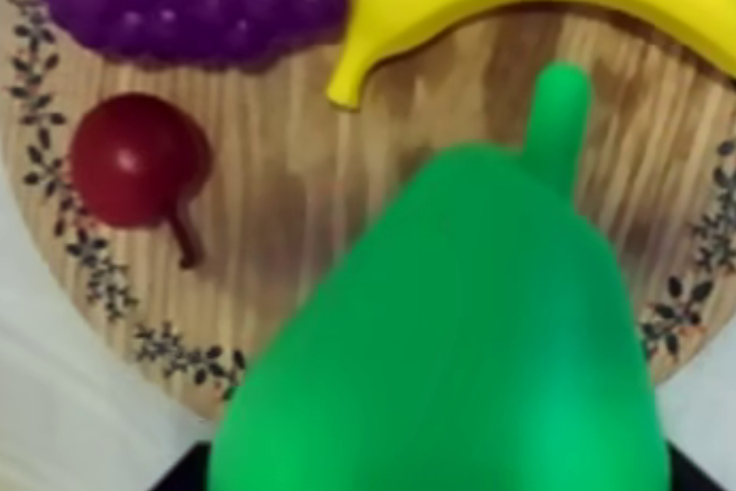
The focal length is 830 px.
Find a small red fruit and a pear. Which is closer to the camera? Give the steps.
Small red fruit: pixel (137, 154), depth ≈ 28.7 cm
Pear: pixel (436, 421), depth ≈ 9.8 cm
Compare the depths: 9.8 < 28.7
Closer to the camera: pear
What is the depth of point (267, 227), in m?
0.33
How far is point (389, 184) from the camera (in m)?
0.32
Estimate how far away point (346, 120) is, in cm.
31.6
